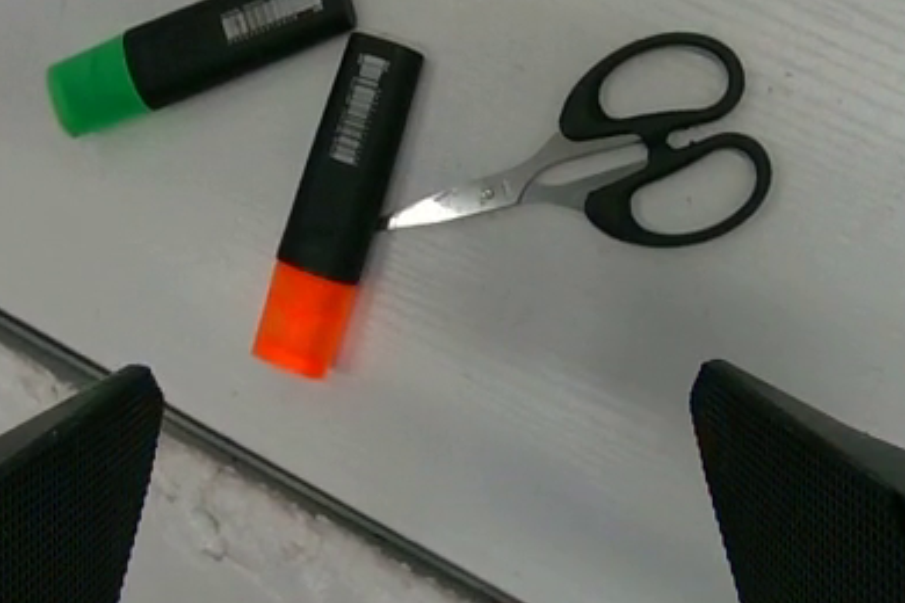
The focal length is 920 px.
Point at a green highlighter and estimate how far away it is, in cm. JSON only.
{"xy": [293, 10], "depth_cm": 27.2}
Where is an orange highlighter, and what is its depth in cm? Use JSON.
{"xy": [356, 149], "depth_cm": 27.0}
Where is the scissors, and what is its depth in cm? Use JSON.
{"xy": [592, 133], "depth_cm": 25.7}
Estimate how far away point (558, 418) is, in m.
0.272
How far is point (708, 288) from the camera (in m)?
0.256
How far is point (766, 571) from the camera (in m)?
0.121
